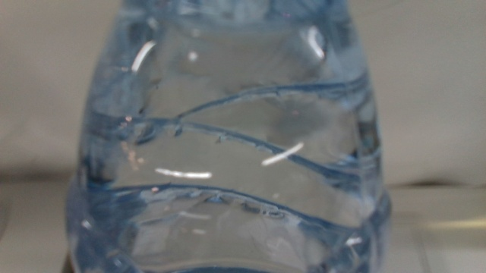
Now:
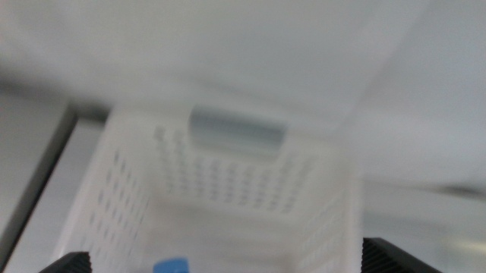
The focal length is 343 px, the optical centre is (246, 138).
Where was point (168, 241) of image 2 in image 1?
out of view
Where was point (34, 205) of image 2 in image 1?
out of view
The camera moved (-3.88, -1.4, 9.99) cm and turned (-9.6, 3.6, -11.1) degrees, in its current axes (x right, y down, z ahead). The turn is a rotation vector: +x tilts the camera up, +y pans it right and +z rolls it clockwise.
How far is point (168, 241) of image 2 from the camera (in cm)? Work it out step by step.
In image 1: out of view, so can't triangulate
Depth by eye: about 34.4 cm
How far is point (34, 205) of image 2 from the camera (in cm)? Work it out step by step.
In image 1: out of view, so can't triangulate
Depth by eye: about 36.1 cm
